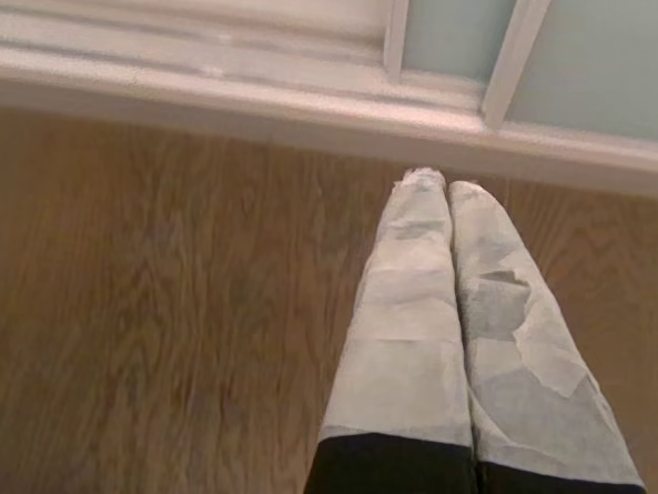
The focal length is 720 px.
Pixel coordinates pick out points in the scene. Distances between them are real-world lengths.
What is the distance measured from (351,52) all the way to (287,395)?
34.0 cm

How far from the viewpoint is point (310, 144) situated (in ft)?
2.460

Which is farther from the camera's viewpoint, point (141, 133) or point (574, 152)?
point (141, 133)

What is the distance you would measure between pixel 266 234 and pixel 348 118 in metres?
0.142

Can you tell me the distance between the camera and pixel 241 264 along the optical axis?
0.712m

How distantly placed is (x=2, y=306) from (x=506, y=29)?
530 millimetres

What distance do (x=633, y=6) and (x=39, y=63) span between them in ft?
1.789

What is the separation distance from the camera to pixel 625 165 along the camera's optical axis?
2.224 ft

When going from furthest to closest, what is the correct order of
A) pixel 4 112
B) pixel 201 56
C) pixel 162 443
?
pixel 4 112
pixel 201 56
pixel 162 443

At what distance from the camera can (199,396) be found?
0.667m

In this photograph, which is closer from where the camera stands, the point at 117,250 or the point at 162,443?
the point at 162,443

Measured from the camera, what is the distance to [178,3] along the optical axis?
2.371ft

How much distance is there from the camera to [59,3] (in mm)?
731

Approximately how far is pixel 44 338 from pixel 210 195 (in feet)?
0.675

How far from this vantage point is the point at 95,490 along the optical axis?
2.101ft

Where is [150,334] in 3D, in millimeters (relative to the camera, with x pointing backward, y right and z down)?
(-687, -168, 82)

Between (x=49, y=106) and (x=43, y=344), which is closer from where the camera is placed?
(x=43, y=344)

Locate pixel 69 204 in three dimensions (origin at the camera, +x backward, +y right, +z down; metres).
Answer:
(-0.734, -0.260, -0.043)

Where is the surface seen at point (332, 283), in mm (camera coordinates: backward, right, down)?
(-704, 4, 36)

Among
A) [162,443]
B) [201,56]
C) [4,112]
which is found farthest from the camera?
[4,112]

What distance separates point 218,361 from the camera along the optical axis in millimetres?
679

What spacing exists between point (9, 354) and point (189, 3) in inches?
14.91

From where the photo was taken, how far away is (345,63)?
2.319 ft
